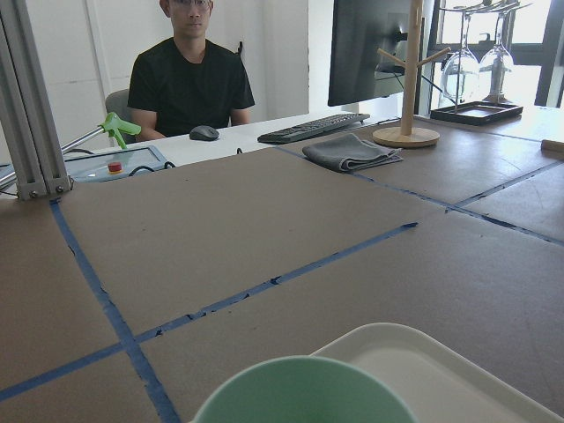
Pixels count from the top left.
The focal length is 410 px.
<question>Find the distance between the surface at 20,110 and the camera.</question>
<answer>It's about 52.9 cm away.</answer>
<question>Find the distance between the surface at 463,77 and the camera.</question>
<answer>It's about 108.7 cm away.</answer>
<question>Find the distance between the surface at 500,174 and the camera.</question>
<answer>It's about 61.7 cm away.</answer>
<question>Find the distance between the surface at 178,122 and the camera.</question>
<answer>It's about 168.4 cm away.</answer>
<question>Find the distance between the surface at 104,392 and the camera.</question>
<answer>It's about 25.6 cm away.</answer>
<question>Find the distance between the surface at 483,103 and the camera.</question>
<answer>It's about 108.6 cm away.</answer>
